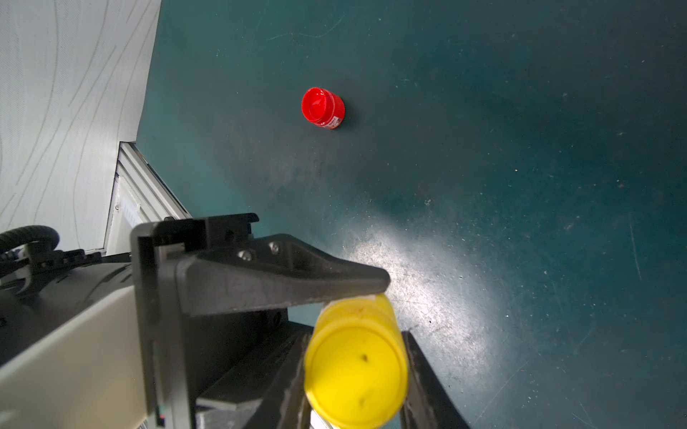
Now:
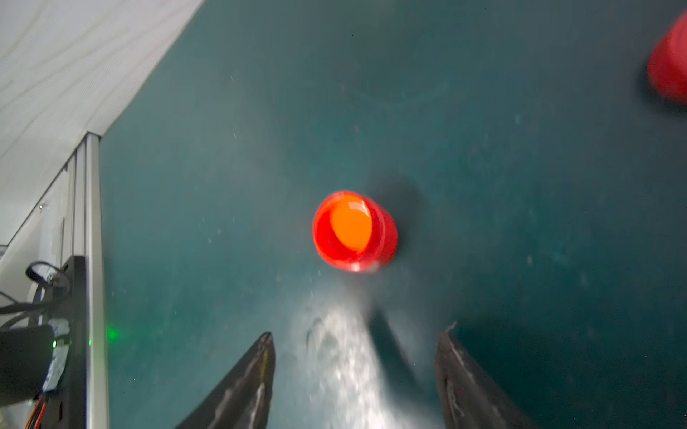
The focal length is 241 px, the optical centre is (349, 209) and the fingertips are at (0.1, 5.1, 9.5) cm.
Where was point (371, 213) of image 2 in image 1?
[326, 95]
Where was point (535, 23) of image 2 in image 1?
out of view
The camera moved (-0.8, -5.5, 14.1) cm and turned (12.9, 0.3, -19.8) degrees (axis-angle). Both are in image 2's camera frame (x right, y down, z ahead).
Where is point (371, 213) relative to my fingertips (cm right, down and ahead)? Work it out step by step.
Match in image 1: (326, 95)
Lens distortion: small, but non-square pixels can throw off triangulation
Depth ≈ 10.4 cm
Right of the camera = (x - centre x) × depth / focal length = (371 - 349) × 10.4 / 241 = 0.9 cm
Down from the camera = (y - centre y) × depth / focal length = (213 - 209) × 10.4 / 241 = 0.2 cm
Offset = (right, down, depth) - fingertips = (0.9, 0.2, 10.4) - (0.1, 5.1, 9.5) = (0.8, -4.9, 0.9) cm
Between the fingers? no
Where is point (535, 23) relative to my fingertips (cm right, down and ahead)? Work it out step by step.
Match in image 1: out of view, so can't triangulate
Depth ≈ 12.7 cm
Right of the camera ≈ 9.8 cm
Down from the camera ≈ -9.2 cm
Offset = (right, down, depth) - fingertips = (9.8, -9.2, 12.7) - (0.1, 5.1, 9.5) = (9.7, -14.3, 3.2) cm
Between the fingers? no
